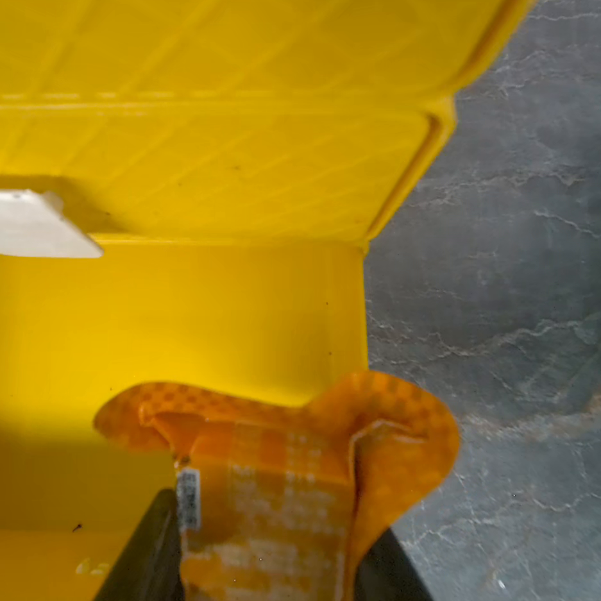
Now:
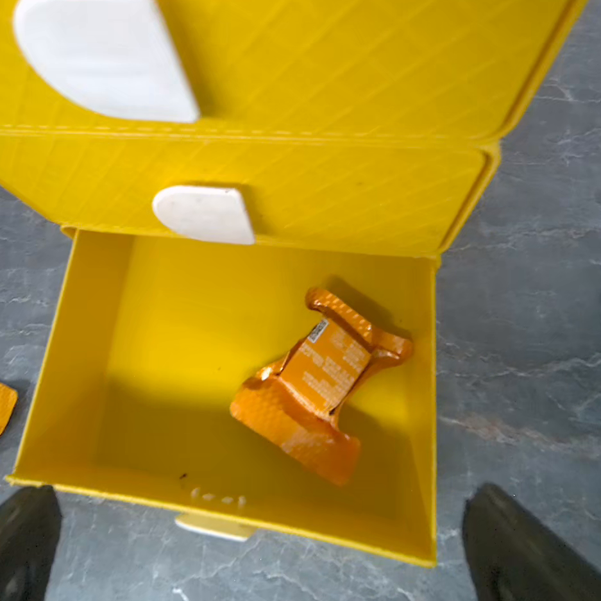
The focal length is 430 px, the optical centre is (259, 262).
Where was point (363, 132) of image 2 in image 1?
[211, 90]
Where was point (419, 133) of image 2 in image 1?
[313, 87]
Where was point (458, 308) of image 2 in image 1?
[392, 282]
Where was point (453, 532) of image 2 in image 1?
hidden
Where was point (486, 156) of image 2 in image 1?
[432, 120]
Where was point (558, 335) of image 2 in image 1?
[502, 303]
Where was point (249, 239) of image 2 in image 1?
[90, 250]
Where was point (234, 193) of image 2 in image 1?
[30, 197]
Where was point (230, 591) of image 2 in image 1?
out of view
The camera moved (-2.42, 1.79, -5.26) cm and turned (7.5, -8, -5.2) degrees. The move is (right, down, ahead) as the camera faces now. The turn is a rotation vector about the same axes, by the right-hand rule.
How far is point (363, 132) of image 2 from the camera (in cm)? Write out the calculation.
In image 1: (211, 90)
Lens distortion: small, but non-square pixels can throw off triangulation
Depth ≈ 11.4 cm
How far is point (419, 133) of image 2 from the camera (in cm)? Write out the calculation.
In image 1: (313, 87)
Lens distortion: small, but non-square pixels can throw off triangulation
Depth ≈ 11.1 cm
